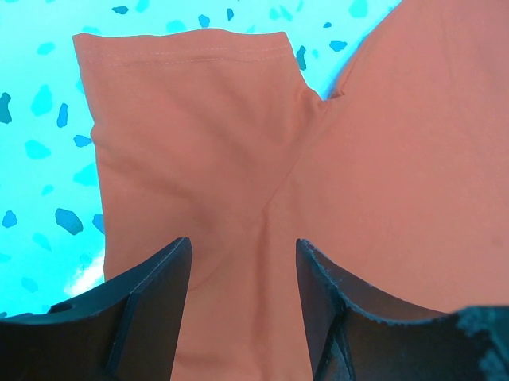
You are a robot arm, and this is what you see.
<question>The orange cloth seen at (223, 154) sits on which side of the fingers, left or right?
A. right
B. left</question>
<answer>B</answer>
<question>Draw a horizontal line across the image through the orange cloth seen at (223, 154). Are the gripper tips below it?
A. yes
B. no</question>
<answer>A</answer>
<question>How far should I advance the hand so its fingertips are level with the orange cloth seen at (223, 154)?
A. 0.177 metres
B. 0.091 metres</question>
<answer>B</answer>
